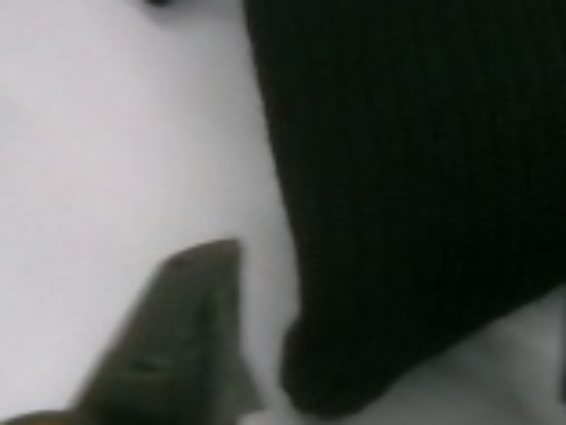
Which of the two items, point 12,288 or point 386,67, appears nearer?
point 386,67

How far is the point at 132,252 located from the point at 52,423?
68 millimetres

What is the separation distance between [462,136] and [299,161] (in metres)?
0.03

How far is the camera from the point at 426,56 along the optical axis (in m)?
0.10

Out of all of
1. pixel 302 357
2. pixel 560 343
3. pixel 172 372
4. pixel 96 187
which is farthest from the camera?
pixel 96 187

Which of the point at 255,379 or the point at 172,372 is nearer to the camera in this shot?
the point at 172,372

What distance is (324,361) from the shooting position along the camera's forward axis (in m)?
0.09

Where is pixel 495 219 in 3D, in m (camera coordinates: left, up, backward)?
(-0.025, -0.001, -0.090)

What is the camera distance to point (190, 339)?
0.253ft

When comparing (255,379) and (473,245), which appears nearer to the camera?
(473,245)

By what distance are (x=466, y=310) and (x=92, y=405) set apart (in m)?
0.04

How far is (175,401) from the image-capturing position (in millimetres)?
69

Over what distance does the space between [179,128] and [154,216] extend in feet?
0.06

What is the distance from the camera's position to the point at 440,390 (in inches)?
4.74

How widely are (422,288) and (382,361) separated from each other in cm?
1.1

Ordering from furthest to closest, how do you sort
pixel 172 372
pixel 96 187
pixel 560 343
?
pixel 96 187, pixel 560 343, pixel 172 372

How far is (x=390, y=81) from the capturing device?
10.1 cm

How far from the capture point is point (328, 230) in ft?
0.28

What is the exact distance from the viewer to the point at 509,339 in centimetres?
12.1

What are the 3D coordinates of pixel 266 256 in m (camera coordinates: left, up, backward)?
(0.003, -0.007, -0.133)

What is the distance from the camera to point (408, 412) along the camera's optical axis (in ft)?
0.39

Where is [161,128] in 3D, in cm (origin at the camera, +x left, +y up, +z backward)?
(2.2, 1.5, -14.5)

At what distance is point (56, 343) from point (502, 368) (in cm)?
7.3
